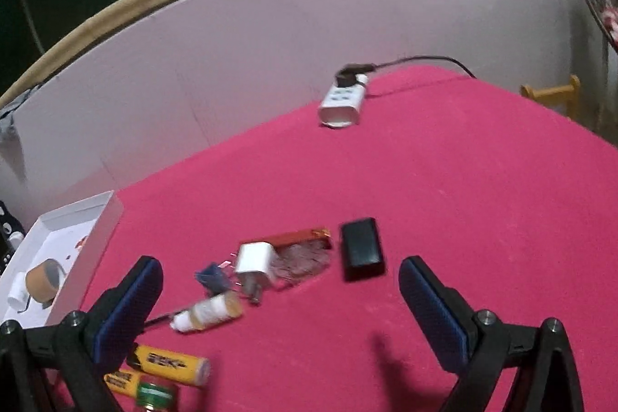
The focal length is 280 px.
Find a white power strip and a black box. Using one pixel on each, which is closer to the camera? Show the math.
White power strip: pixel (341, 101), depth ~ 37.6 cm
Black box: pixel (360, 248), depth ~ 19.1 cm
Depths: 19.1 < 37.6
Closer: black box
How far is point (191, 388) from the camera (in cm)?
15.5
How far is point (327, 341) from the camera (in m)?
0.16
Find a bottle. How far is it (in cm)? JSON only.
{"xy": [208, 311], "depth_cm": 18.9}
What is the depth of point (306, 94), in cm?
46.9
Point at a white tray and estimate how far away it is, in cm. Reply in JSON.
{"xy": [100, 232], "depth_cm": 32.6}
